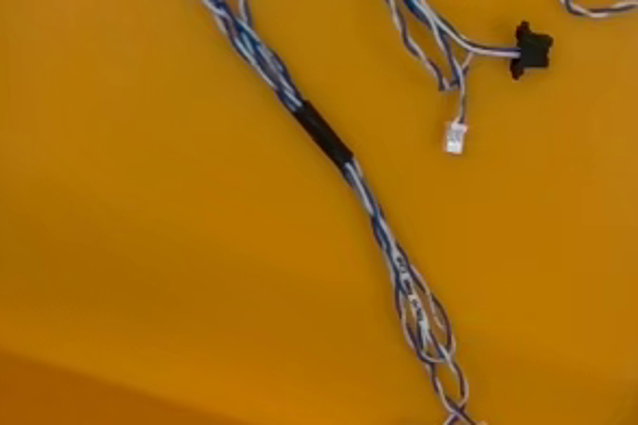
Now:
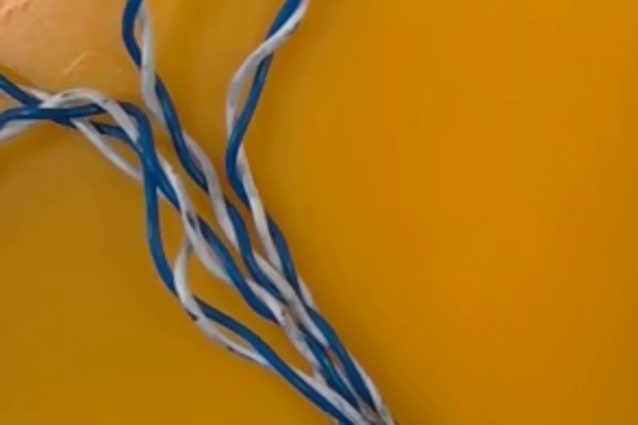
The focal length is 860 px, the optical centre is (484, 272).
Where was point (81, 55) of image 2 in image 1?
out of view
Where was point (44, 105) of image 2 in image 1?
out of view
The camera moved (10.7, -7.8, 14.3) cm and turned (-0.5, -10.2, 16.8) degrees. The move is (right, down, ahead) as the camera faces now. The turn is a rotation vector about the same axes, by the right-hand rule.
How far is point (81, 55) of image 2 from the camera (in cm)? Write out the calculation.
Match in image 1: out of view, so can't triangulate
Estimated depth ≈ 8.4 cm
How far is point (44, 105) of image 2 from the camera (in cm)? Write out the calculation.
Match in image 1: out of view, so can't triangulate
Estimated depth ≈ 8.1 cm
